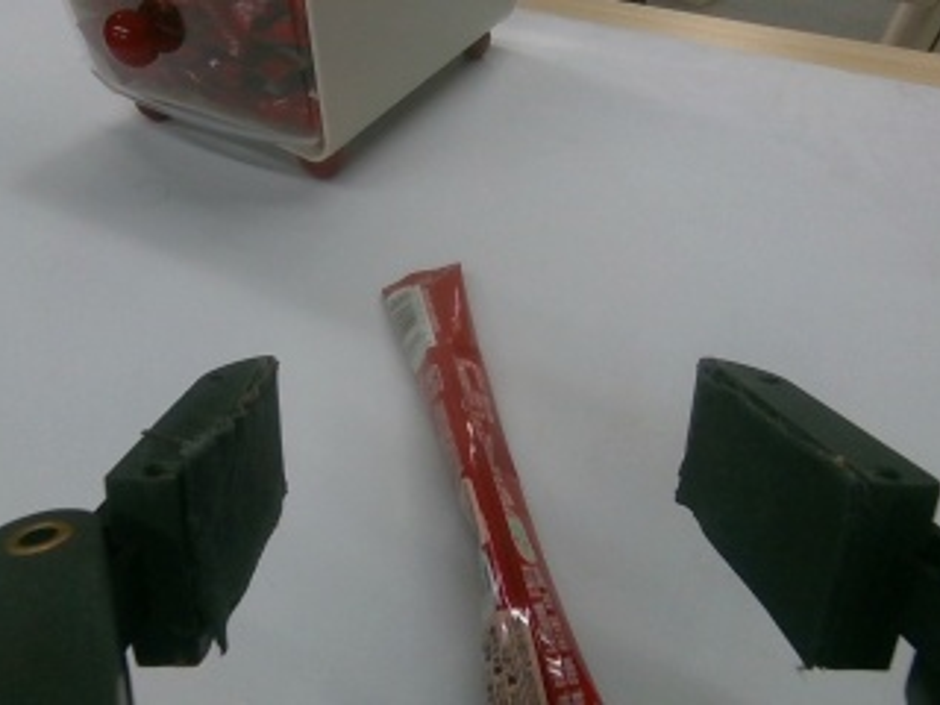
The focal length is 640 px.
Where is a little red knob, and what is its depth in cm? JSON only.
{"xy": [130, 33], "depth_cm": 20.6}
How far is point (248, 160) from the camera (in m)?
0.263
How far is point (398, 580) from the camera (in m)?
0.146
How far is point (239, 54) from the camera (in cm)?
21.7
